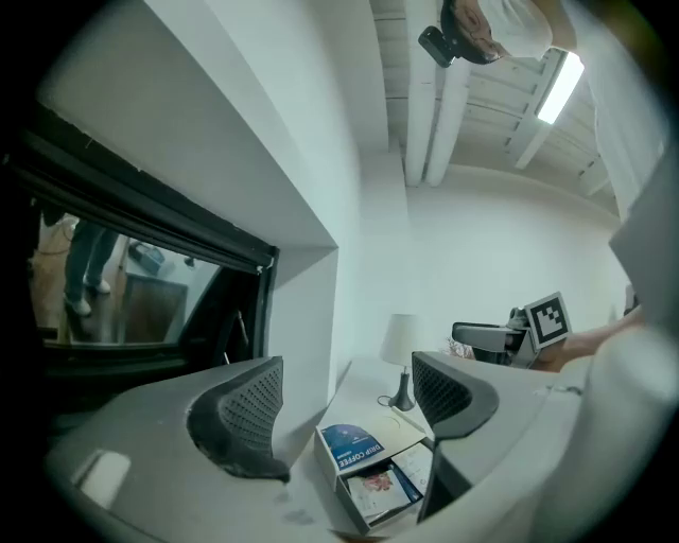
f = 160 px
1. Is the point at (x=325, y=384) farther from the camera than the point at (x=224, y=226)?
yes
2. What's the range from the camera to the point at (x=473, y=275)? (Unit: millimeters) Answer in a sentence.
I'd estimate 1140 mm.
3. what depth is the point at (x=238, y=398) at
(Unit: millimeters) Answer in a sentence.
It's about 55 mm away.
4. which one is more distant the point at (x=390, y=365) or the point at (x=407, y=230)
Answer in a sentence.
That would be the point at (x=407, y=230).
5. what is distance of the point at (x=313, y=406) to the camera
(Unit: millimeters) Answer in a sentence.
The depth is 515 mm.
